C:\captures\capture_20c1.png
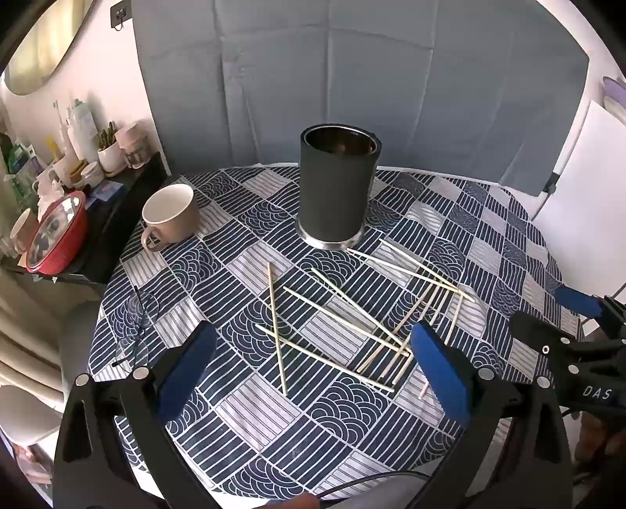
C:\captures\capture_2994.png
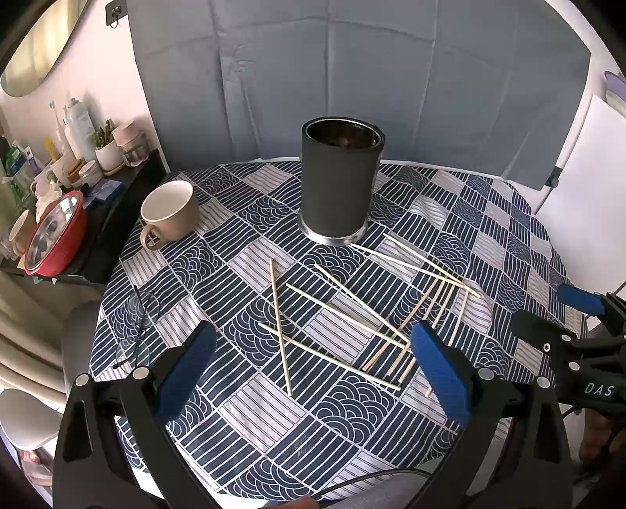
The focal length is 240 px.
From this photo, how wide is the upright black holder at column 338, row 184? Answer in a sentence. The span of the upright black holder at column 338, row 184 from edge to edge is 100 mm.
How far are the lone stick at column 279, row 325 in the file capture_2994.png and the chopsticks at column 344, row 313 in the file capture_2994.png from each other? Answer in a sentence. From the lone stick at column 279, row 325 in the file capture_2994.png to the chopsticks at column 344, row 313 in the file capture_2994.png it is 86 mm.
